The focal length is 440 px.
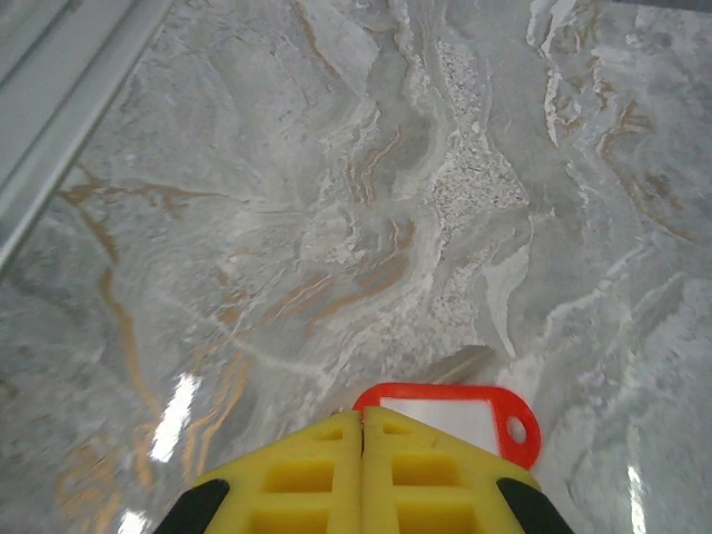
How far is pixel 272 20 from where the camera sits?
0.20 m

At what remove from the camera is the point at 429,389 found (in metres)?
0.12

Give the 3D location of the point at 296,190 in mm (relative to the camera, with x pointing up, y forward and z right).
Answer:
(27, 152, -21)

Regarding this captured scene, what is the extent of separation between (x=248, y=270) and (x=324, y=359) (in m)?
0.04

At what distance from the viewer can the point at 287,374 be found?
12.3 centimetres

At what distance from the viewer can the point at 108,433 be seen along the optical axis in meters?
0.12

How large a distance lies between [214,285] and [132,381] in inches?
1.38

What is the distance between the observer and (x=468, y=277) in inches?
5.39

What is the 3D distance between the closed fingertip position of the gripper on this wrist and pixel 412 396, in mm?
26

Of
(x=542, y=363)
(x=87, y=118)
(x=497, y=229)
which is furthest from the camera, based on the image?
(x=87, y=118)

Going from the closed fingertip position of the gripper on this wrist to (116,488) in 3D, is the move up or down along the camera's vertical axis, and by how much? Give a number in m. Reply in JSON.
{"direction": "down", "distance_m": 0.021}

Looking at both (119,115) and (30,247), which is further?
(119,115)

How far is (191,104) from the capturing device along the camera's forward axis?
0.17 metres

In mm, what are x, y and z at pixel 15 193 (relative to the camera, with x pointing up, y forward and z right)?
(26, 151, -120)

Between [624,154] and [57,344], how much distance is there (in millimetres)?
201

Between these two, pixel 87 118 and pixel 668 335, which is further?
pixel 87 118

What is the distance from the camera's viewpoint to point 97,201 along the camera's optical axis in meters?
0.15

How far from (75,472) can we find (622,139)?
0.21 m

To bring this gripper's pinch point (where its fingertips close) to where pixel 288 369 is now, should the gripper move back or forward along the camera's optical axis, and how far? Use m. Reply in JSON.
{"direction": "forward", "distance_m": 0.030}

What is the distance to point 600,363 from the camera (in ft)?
0.41

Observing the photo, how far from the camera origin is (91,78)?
17.8cm

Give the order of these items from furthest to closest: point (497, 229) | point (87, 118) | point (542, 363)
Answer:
1. point (87, 118)
2. point (497, 229)
3. point (542, 363)

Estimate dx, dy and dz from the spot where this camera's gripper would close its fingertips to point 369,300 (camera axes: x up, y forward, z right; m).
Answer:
(0.025, 0.040, 0.003)

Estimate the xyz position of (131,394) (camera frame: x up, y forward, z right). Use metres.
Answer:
(-0.035, 0.119, -0.063)

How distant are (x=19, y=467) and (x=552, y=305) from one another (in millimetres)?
154

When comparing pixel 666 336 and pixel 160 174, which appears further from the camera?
pixel 160 174

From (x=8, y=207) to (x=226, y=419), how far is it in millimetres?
109
